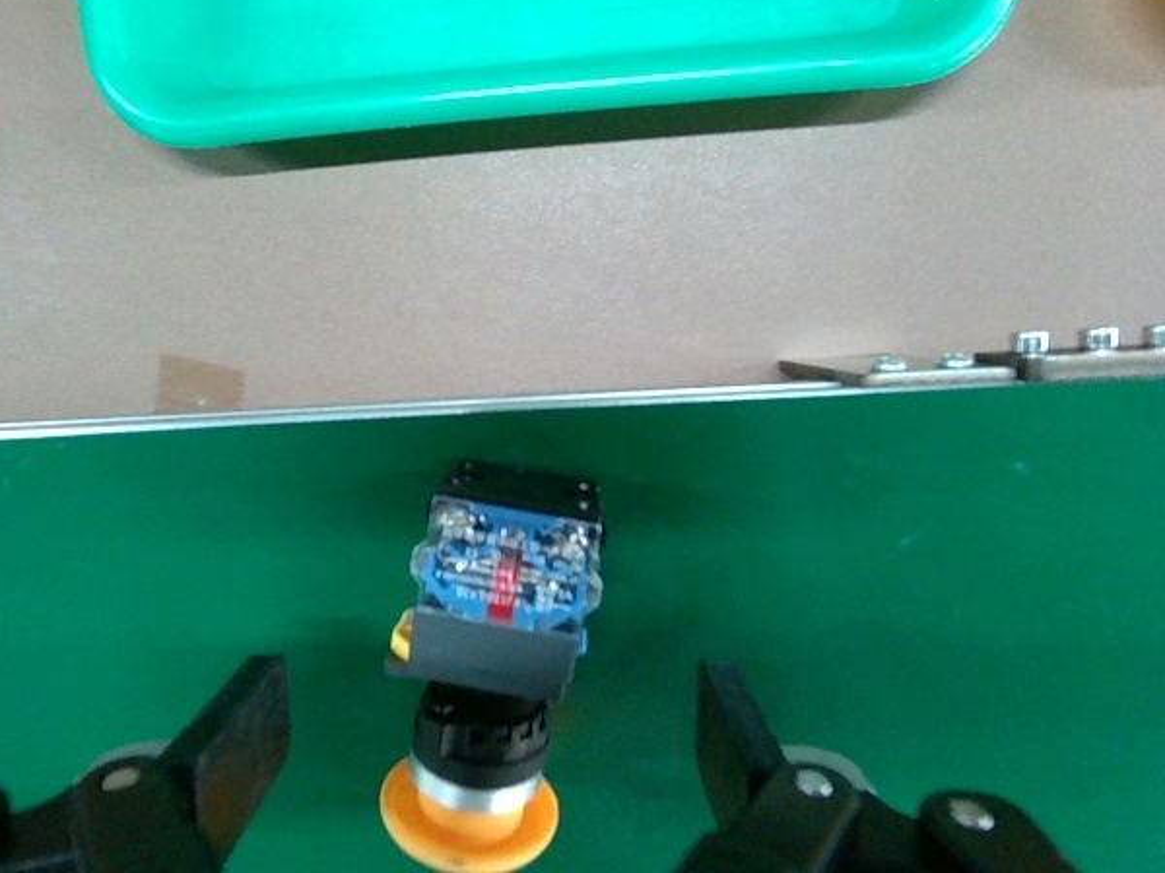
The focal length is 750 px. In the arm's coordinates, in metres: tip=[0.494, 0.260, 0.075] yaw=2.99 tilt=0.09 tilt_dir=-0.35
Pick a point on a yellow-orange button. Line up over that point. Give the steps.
Yellow-orange button: pixel (474, 837)
Going straight down, the gripper lands at: (499, 684)
Gap right in the picture ≈ -0.002 m
Gap up in the picture ≈ -0.023 m
Picture right, in the arm's axes = (cos(yaw), sin(yaw)) = (cos(2.99), sin(2.99)) = (-0.989, 0.151)
Picture up, in the arm's axes = (-sin(yaw), cos(yaw)) = (-0.151, -0.989)
Move = gap right · picture right + gap up · picture up = -0.002 · (-0.989, 0.151) + (-0.023) · (-0.151, -0.989) = (0.005, 0.022) m
New position = tip + move = (0.494, 0.260) + (0.005, 0.022) = (0.499, 0.282) m
Distance to move = √(0.005² + 0.022²) = 0.023 m
Lined up already (within 0.02 m)? 0.023 ≥ 0.02, so no
